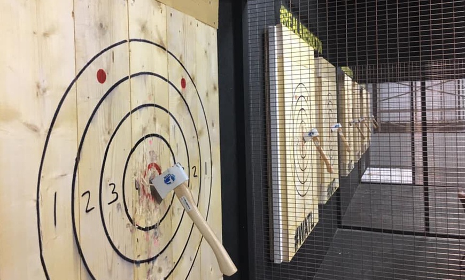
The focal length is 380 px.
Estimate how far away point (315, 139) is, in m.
2.260
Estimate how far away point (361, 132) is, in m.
3.311
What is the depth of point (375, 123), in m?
3.170
